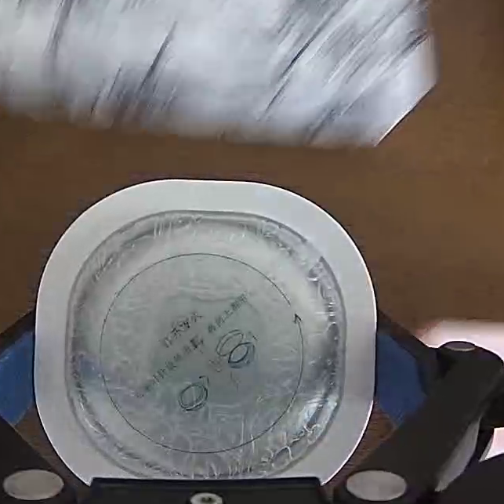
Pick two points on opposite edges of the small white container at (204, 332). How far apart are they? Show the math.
Actual span ≈ 7.5 cm
Opposite edges: (33, 331), (375, 330)
Span in the image = √((375 − 33)² + (331 − 330)²) = 342 px
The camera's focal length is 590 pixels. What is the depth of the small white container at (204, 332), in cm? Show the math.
Depth = focal length × actual span ÷ span in the image = 590 × 7.5 ÷ 342 = 12.9 cm
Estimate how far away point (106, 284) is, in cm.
12.5
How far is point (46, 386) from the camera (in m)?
0.118
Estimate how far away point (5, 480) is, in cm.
6.0
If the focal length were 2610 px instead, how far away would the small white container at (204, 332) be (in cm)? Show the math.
Depth = focal length × actual span ÷ span in the image = 2610 × 7.5 ÷ 342 = 57.2 cm
